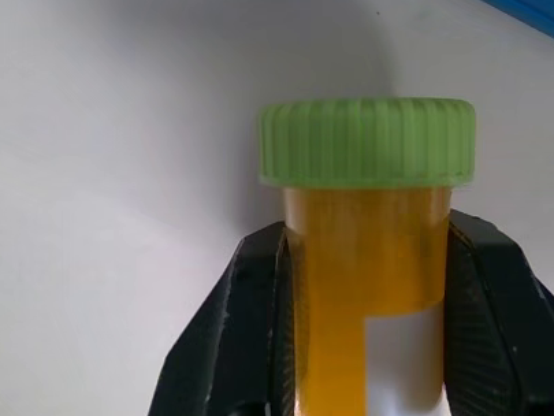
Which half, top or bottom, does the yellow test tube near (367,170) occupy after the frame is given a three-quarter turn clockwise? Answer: Top
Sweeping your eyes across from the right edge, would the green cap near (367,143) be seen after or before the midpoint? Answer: Before
